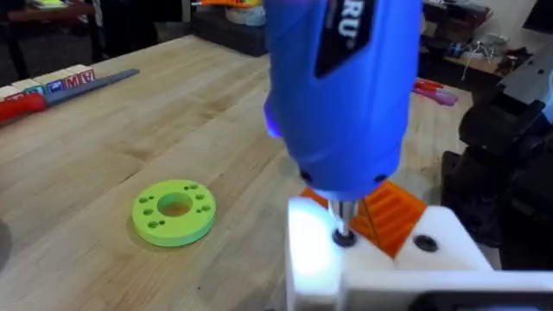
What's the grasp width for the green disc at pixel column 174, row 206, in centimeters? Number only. 8.6
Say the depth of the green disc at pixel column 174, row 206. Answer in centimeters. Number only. 36.6
